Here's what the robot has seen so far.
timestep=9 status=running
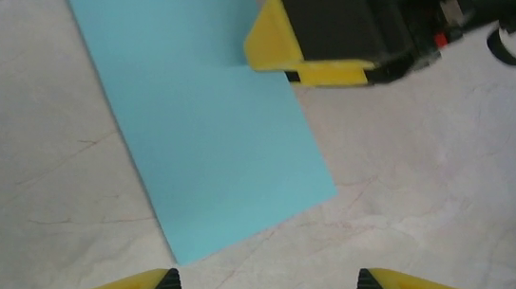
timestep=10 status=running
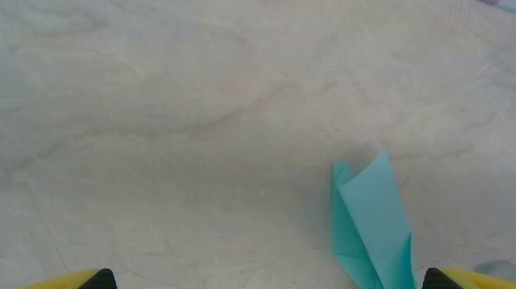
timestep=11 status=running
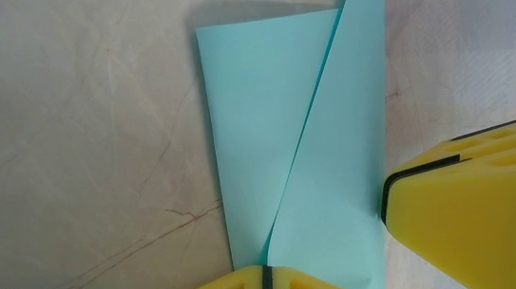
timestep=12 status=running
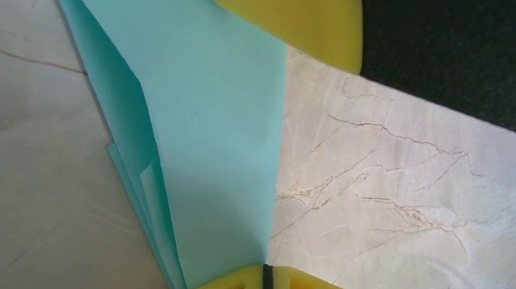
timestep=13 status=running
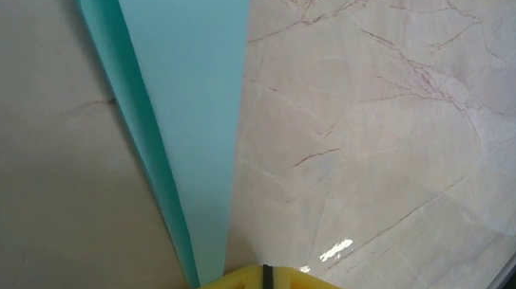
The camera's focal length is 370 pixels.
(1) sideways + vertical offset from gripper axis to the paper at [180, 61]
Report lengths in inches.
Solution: 0.6 left and 2.2 up
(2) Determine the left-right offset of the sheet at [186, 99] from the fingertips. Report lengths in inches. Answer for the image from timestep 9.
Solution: 1.8 left
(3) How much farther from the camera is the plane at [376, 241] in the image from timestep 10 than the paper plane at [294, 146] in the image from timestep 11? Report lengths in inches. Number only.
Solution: 10.5
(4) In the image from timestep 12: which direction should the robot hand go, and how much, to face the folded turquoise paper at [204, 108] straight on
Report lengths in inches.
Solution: 0.5 left and 1.8 up
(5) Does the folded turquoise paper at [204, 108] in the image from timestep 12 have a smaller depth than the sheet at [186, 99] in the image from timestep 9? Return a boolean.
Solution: true
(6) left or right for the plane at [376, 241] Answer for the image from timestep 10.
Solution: right
